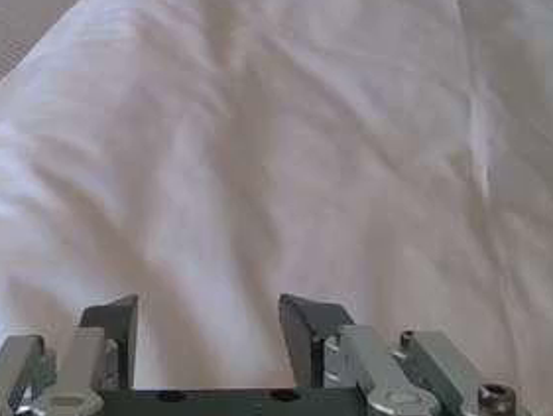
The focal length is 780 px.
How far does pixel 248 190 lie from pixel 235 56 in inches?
6.42

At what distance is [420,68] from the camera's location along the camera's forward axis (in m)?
0.684

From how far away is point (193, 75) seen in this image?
525mm

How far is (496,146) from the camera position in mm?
627

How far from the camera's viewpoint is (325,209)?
474mm

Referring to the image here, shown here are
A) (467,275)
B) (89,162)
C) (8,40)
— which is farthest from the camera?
(8,40)

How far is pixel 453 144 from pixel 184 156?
241 mm

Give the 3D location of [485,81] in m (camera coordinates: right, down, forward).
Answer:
(0.181, -0.112, 0.705)

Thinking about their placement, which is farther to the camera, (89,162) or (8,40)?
(8,40)

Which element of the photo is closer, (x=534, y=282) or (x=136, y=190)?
(x=136, y=190)

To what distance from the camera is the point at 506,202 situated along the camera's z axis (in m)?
0.568

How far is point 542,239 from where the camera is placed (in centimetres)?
54.7

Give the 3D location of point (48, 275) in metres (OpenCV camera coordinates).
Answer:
(-0.103, 0.030, 0.341)

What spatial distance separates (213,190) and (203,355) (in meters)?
0.116

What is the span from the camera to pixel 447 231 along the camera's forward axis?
1.644 feet

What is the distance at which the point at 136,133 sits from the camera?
0.451 m

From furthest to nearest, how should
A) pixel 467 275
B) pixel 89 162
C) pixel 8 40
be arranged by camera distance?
pixel 8 40 > pixel 467 275 > pixel 89 162

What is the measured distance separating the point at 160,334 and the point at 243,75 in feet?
0.868

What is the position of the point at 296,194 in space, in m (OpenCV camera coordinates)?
(0.011, -0.009, 0.476)

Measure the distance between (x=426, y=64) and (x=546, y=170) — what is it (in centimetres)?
13.8

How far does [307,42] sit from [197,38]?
0.415ft

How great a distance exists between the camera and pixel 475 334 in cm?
43.3
